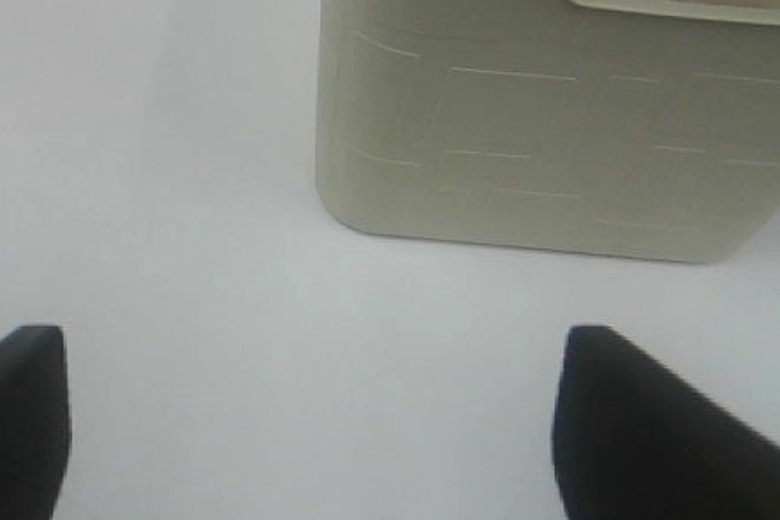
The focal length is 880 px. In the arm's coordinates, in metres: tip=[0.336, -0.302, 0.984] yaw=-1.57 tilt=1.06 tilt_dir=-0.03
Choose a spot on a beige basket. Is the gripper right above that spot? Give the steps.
Beige basket: pixel (594, 120)
Where the gripper would land: below the picture
Error right in the picture ≈ 0.118 m
Error up in the picture ≈ 0.170 m
Picture right, in the arm's axes = (cos(yaw), sin(yaw)) = (cos(-1.57), sin(-1.57)) = (0.001, -1.000)
Picture up, in the arm's axes = (-sin(yaw), cos(yaw)) = (1.000, 0.001)
Move = error right × picture right + error up × picture up = 0.118 × (0.001, -1.000) + 0.170 × (1.000, 0.001) = (0.170, -0.118) m
Target = tip + move = (0.336, -0.302) + (0.170, -0.118) = (0.506, -0.420) m
Length of the move = √(0.170² + (-0.118)²) = 0.207 m
Lined up (within 0.02 m)? 0.207 ≥ 0.02, so no
